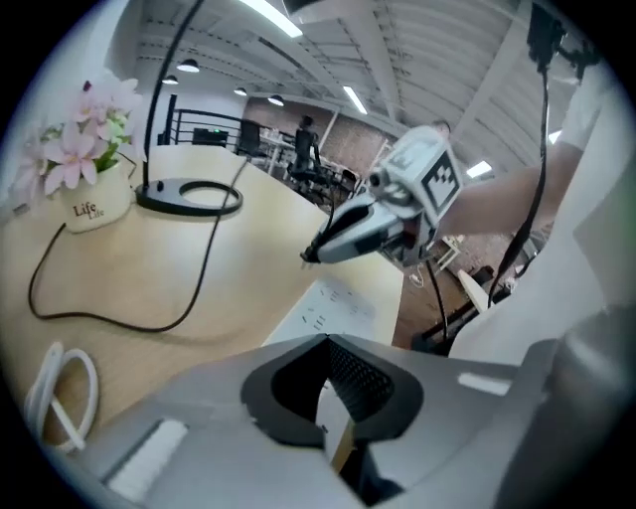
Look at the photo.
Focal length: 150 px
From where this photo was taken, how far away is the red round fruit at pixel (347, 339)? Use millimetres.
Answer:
not in the image
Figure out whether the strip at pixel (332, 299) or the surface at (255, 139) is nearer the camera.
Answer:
strip at pixel (332, 299)
